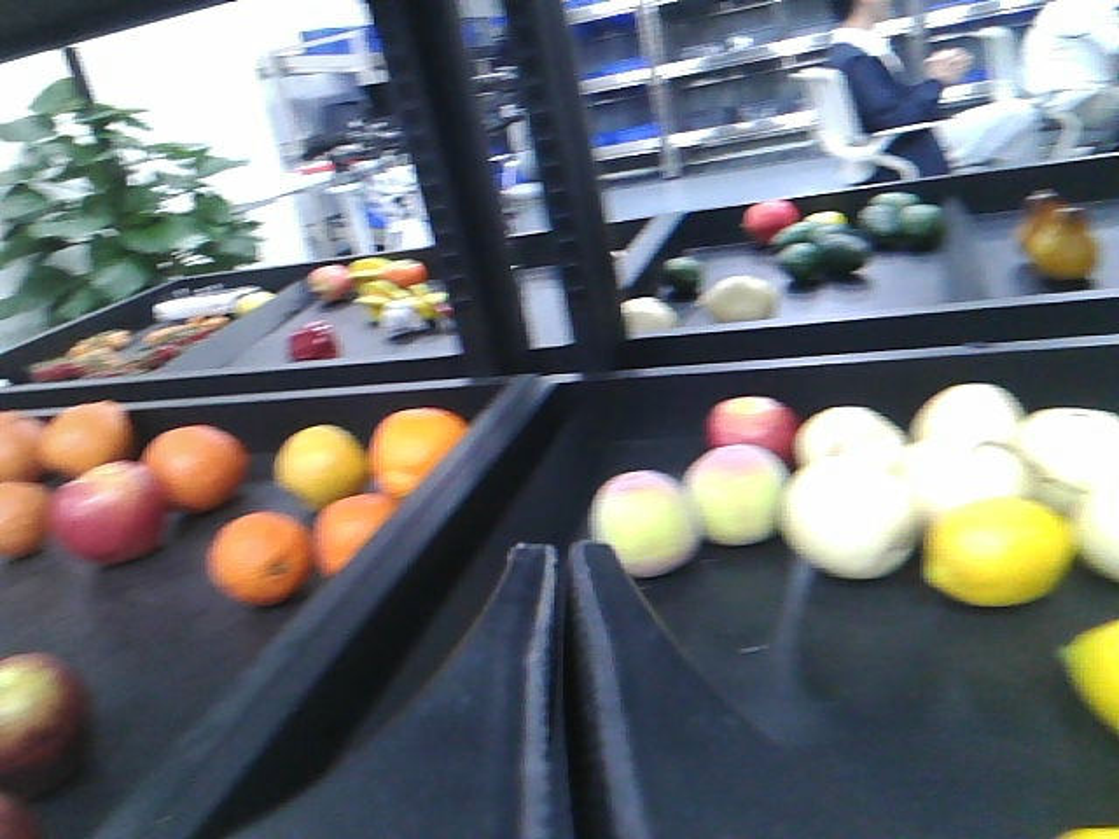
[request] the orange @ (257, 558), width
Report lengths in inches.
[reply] Probably around 3.2 inches.
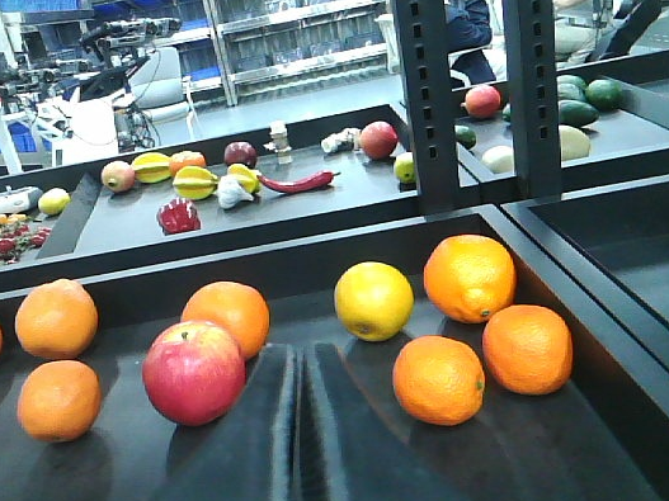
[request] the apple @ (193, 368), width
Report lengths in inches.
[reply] Probably around 3.6 inches.
